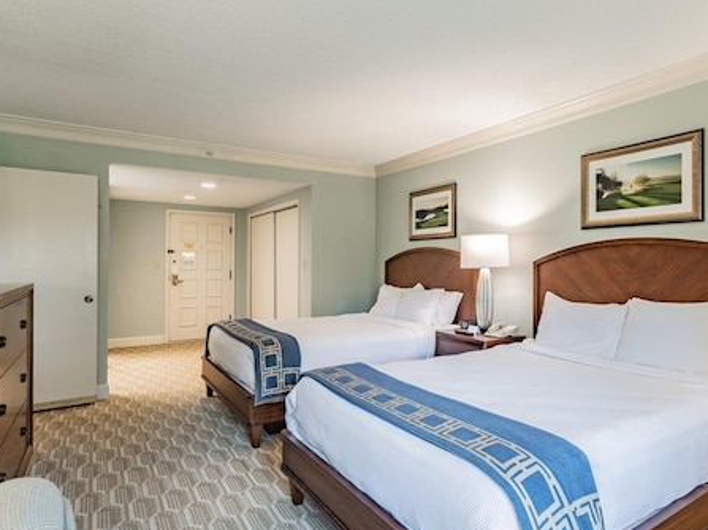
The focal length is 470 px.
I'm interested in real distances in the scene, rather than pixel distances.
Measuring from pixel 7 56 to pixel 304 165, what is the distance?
3010 mm

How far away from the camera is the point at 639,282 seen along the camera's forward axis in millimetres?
2950

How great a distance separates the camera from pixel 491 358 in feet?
9.69

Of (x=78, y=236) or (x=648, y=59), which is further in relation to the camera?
(x=78, y=236)

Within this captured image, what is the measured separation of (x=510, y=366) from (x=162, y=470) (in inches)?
89.8

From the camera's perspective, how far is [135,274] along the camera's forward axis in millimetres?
7703

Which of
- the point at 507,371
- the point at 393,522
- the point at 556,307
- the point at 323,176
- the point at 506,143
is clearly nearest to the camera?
the point at 393,522

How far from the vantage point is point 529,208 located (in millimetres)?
3862

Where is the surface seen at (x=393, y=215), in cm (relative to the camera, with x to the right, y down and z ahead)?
(51, -61, 578)

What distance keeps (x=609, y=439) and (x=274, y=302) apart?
5848mm

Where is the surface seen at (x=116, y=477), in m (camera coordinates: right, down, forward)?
(-1.42, 1.29, 3.07)

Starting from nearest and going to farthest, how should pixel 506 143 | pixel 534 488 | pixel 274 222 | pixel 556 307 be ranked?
pixel 534 488, pixel 556 307, pixel 506 143, pixel 274 222

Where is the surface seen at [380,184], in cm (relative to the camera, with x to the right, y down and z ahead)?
(37, -105, 606)

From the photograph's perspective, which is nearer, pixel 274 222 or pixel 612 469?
pixel 612 469

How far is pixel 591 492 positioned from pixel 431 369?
1.29m

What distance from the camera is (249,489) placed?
2856 mm

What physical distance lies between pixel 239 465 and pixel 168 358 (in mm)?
3932

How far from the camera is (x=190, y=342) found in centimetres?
798

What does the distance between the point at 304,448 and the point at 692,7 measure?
2.92 m

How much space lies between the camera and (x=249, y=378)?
11.7ft

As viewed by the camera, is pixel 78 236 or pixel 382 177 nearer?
pixel 78 236

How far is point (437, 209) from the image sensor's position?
495 centimetres

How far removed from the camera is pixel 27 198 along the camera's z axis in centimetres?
436
